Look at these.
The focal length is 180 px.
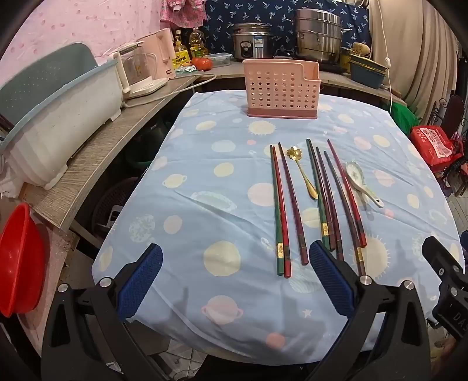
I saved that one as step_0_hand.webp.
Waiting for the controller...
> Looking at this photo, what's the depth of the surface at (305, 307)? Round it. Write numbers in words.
sixteen centimetres
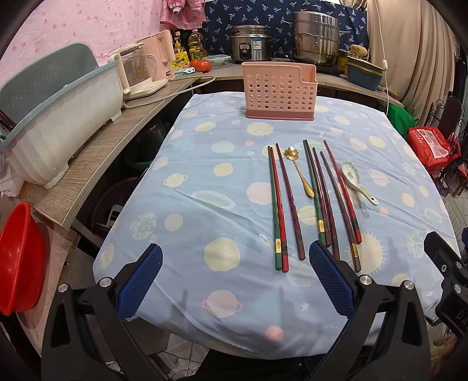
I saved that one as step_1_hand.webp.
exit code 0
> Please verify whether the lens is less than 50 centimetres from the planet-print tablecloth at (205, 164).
yes
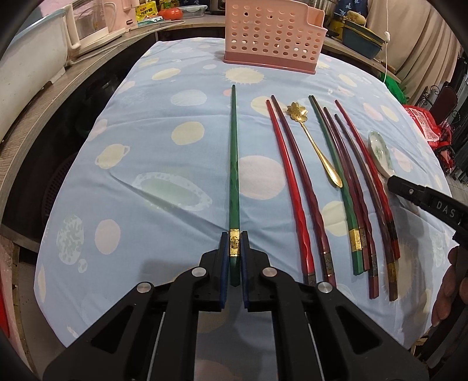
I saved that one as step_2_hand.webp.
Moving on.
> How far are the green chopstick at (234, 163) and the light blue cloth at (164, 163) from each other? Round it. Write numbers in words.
six centimetres
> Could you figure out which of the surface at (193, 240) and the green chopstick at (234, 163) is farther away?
the green chopstick at (234, 163)
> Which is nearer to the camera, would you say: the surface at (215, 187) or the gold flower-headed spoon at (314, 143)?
the surface at (215, 187)
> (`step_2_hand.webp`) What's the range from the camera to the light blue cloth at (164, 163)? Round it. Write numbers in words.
sixteen centimetres
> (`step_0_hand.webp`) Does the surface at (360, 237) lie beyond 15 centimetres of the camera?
yes
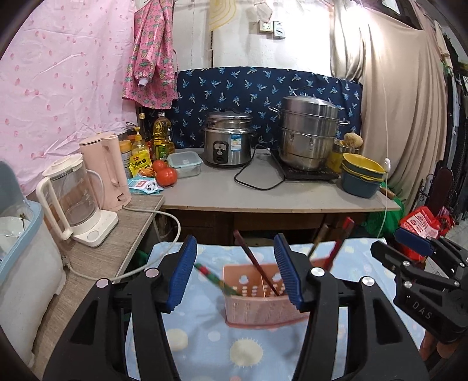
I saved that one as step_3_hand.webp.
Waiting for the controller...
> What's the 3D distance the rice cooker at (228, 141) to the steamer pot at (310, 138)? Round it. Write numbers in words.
thirty-six centimetres
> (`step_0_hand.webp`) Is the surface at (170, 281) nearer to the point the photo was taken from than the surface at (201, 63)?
yes
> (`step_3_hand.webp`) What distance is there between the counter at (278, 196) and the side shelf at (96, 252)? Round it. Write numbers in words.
sixty-three centimetres
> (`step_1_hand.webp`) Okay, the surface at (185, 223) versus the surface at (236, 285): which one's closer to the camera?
the surface at (236, 285)
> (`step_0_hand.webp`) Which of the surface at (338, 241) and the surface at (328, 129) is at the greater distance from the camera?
the surface at (328, 129)
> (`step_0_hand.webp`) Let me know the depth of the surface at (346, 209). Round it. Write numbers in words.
twenty-three centimetres
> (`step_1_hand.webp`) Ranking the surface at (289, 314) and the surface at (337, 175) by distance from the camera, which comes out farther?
the surface at (337, 175)
